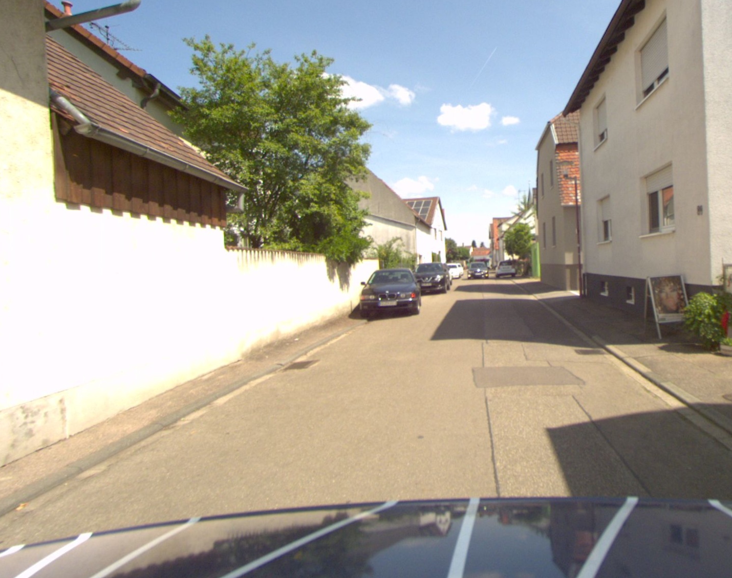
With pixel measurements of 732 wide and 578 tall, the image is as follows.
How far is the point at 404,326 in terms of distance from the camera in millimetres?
12641

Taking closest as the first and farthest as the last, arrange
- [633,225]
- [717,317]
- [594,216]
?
[717,317] < [633,225] < [594,216]

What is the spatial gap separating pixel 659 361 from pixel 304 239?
970cm

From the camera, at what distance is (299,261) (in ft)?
37.8

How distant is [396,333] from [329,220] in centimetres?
376

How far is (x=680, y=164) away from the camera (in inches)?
290

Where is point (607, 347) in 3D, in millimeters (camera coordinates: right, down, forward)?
(4542, 1120, 8015)

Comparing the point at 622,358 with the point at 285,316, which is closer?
the point at 622,358

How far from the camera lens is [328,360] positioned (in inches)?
357

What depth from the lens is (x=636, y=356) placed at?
7.07 metres

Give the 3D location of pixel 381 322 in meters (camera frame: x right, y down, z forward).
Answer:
(0.61, 0.99, 14.25)

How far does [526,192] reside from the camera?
41.6 metres

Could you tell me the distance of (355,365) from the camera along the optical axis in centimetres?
821

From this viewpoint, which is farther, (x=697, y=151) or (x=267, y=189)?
(x=267, y=189)

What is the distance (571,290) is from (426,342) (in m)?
12.3

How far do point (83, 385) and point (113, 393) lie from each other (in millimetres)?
438

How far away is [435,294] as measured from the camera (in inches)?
938

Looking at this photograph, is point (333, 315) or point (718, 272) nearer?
point (718, 272)

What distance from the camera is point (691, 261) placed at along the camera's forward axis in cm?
712

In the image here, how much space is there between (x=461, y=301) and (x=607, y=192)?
311 inches

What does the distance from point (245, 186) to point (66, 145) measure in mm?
9167

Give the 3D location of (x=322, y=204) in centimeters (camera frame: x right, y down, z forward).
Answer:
(-102, -236, 1343)

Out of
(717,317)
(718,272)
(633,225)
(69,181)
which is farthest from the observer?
(633,225)
